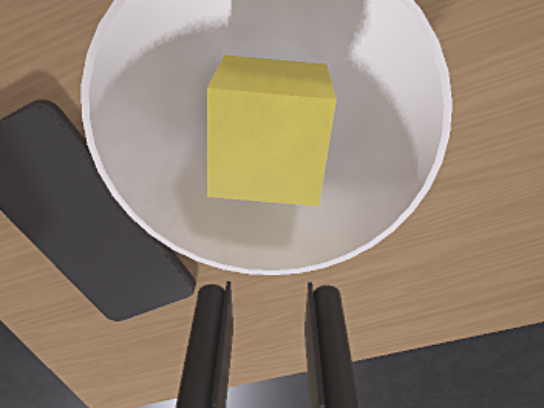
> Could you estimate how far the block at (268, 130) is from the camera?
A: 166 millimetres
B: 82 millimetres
A
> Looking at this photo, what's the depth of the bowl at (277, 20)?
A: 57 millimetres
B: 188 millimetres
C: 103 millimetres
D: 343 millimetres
B
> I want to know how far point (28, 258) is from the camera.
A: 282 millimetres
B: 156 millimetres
A
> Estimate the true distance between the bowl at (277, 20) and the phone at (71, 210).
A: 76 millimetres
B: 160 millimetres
B
